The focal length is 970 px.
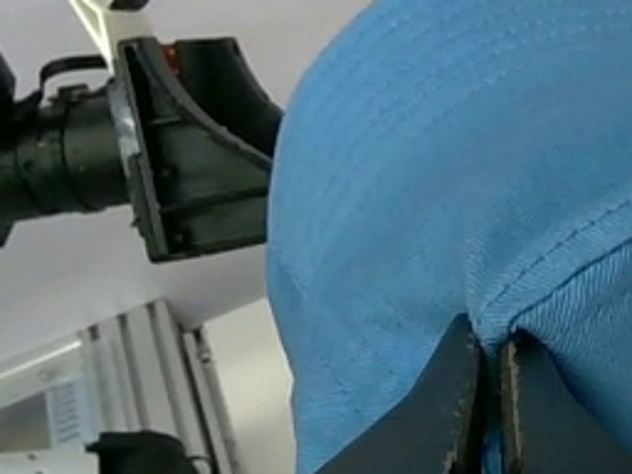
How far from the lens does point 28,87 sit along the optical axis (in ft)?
2.79

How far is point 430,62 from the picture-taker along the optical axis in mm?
167

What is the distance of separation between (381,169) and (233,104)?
0.40m

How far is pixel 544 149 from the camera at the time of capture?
0.453 feet

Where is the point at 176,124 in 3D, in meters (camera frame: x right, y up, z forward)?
(-0.062, 0.051, 0.460)

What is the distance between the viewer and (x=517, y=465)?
0.09 metres

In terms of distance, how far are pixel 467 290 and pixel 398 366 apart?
2.7 cm

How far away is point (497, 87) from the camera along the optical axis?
0.15 metres

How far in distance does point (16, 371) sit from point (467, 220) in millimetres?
940

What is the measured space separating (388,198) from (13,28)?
2.351 feet

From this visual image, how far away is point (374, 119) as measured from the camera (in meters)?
0.17

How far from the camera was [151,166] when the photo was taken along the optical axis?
0.46m

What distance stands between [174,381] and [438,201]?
83.5 cm

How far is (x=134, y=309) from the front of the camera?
41.00 inches

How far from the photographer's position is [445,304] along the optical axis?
0.469 feet

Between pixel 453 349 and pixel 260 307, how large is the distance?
2.893 ft

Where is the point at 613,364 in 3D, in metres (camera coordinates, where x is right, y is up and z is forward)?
(0.041, -0.018, 0.129)

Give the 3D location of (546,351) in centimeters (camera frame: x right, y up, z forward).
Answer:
(3.0, -1.5, 12.3)
